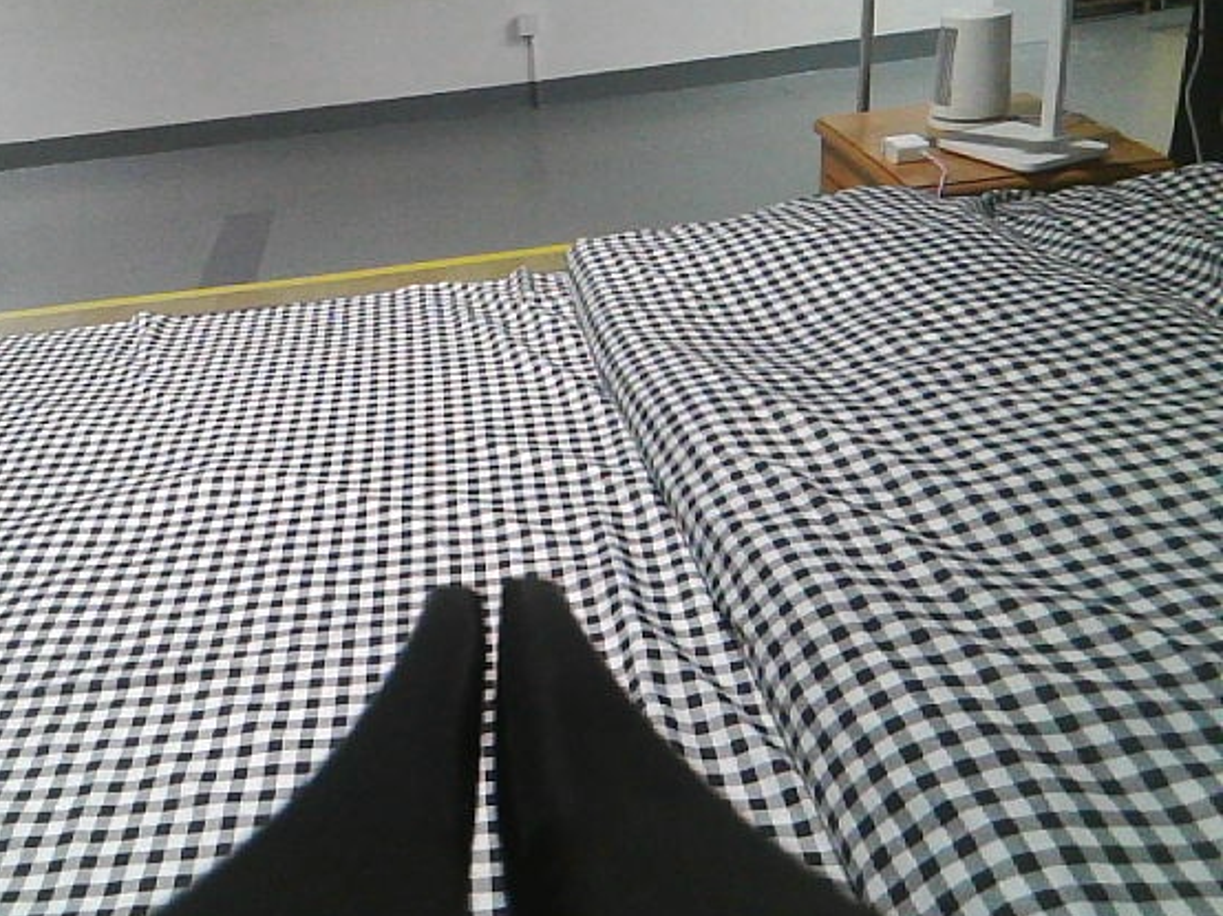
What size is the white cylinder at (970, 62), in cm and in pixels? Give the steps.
True size ≈ 17.9 cm
Edge pixels: (970, 12), (970, 122)
Apparent size = 122 − 12 = 110 px
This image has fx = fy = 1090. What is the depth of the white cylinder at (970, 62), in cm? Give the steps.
Distance = focal length × true size ÷ apparent size = 1090 × 17.9 ÷ 110 = 177.4 cm
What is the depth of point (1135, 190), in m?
1.423
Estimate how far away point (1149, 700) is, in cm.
57.9
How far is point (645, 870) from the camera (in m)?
0.073
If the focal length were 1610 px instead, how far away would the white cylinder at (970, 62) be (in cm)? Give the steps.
Distance = focal length × true size ÷ apparent size = 1610 × 17.9 ÷ 110 = 262.0 cm
